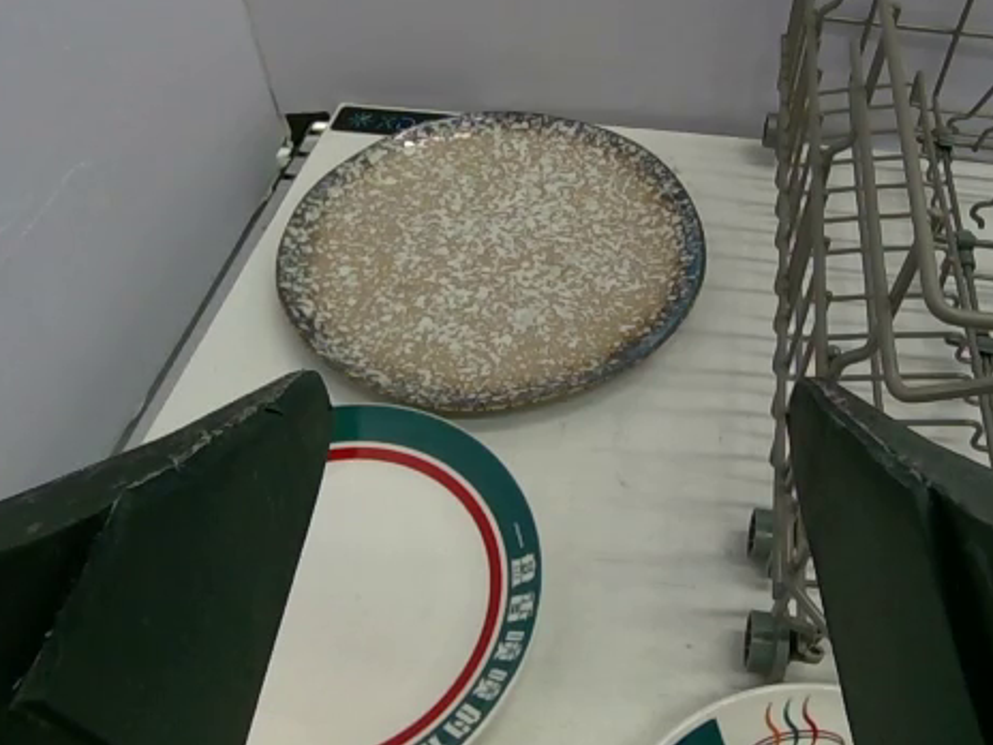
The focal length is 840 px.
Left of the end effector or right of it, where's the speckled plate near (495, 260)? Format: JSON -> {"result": "left"}
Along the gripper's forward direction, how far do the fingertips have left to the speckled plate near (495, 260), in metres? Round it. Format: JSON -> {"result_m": 0.29}
